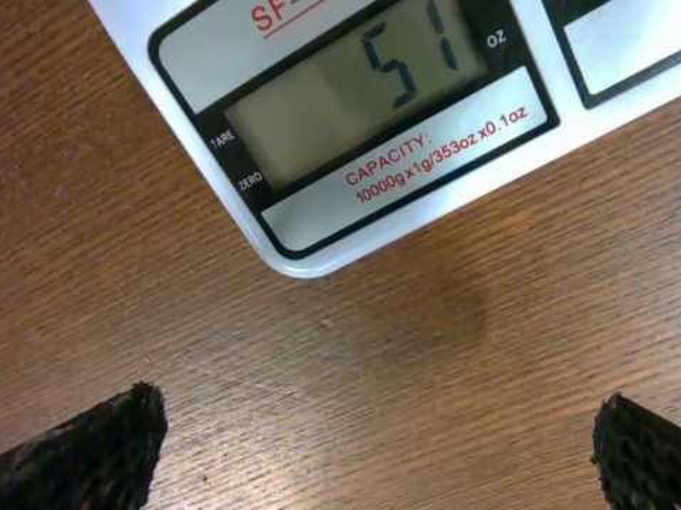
Q: From the gripper's perspective, how far above or below its aim is the display located at (361, 91)? (Unit: centimeters) Tell me briefly.
A: Moving 6.1 cm up aligns it.
Q: From the fingertips, how far forward (along the gripper axis) is the display located at (361, 91)? (Unit: centimeters) Tell me briefly.
A: Roughly 2.9 cm.
Q: what's the side-to-side gap from the fingers to the display located at (361, 91)
(Unit: centimeters) Tell me briefly.
A: From here, 0.5 cm to the left.
